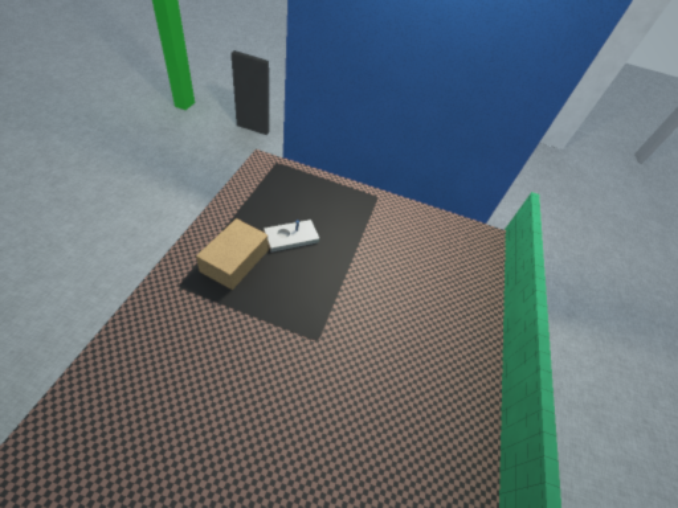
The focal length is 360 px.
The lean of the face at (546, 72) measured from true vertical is 0°.
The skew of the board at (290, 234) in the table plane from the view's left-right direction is 22°.
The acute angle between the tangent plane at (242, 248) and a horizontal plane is 1°.
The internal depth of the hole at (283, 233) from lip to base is 1.3 cm.
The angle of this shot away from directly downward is 40°.
